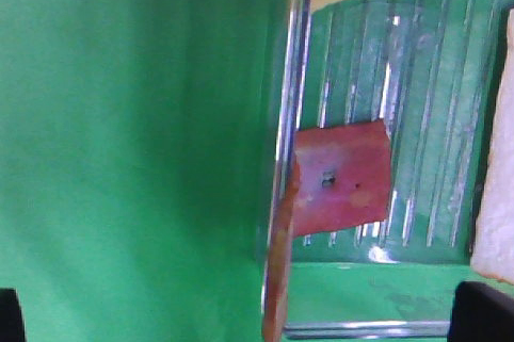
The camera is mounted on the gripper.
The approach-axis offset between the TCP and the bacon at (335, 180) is 97 millimeters.
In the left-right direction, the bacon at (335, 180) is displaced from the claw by 41 millimeters right.
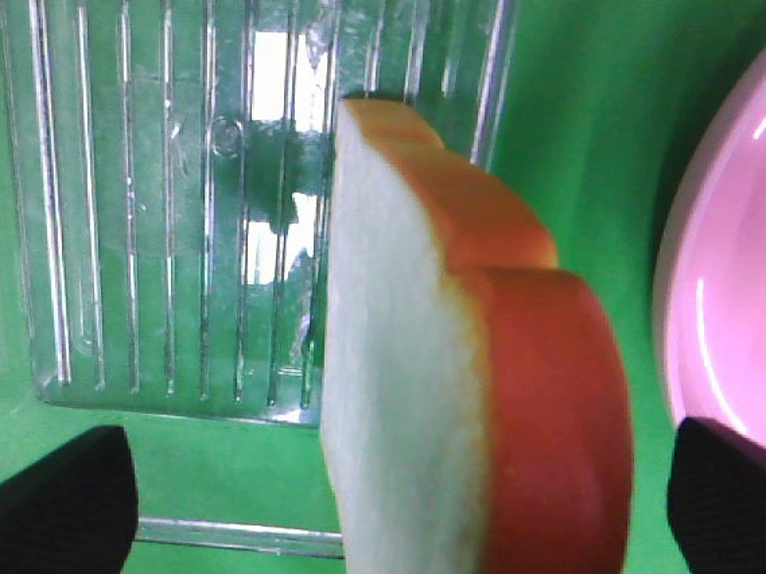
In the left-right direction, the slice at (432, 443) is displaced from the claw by 4 millimeters right.
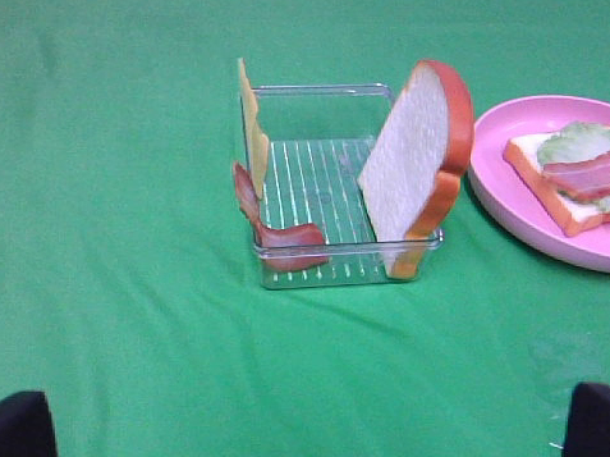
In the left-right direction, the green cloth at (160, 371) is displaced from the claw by 93 millimeters left.
